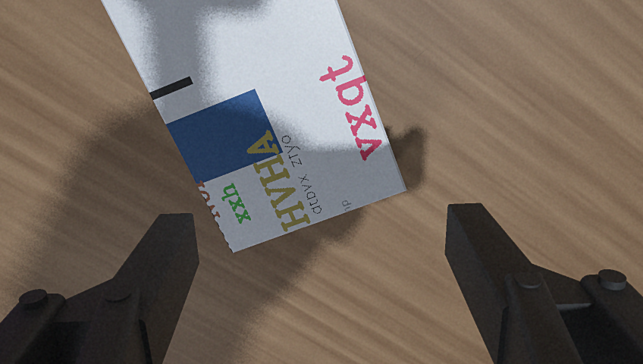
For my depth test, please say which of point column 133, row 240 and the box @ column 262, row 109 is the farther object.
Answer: point column 133, row 240
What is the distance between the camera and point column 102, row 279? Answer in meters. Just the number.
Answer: 0.261
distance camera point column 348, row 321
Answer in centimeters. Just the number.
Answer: 27.0
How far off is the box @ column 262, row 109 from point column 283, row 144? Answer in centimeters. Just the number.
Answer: 1.5
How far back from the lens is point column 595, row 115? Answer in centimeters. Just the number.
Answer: 23.2
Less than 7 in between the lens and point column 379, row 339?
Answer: no
